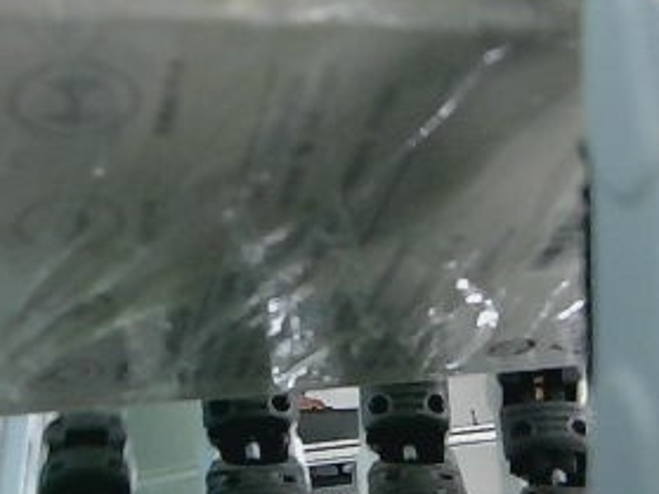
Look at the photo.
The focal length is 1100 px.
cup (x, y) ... Cup not found.
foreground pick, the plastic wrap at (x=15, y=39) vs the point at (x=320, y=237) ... The plastic wrap at (x=15, y=39).
